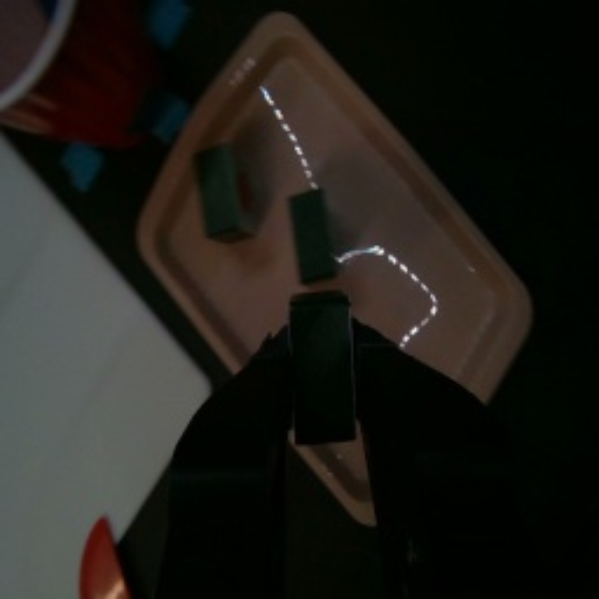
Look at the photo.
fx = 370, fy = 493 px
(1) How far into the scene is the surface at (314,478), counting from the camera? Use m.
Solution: 0.252 m
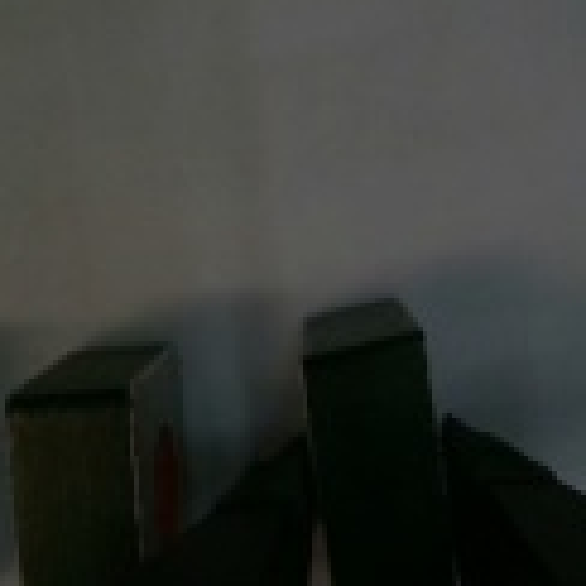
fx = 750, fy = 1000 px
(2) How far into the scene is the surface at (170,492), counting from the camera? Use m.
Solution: 0.144 m
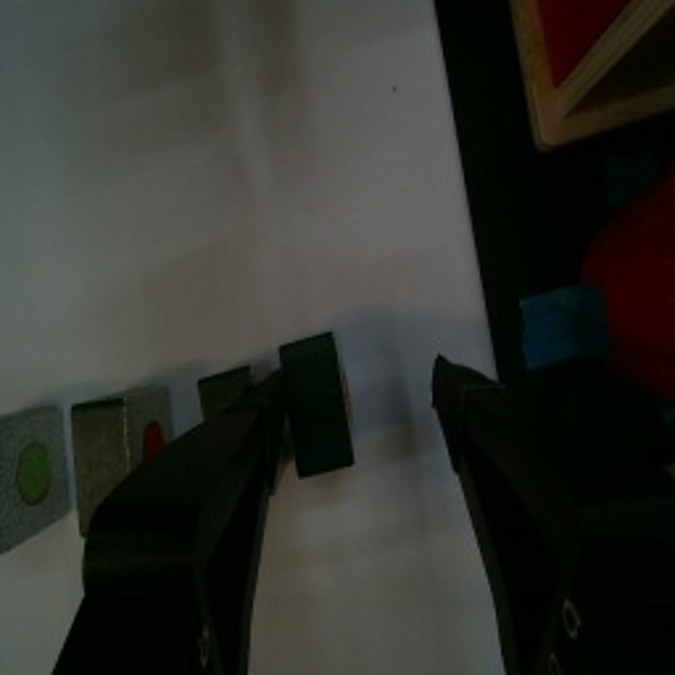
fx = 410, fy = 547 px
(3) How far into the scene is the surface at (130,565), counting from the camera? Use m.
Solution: 0.070 m
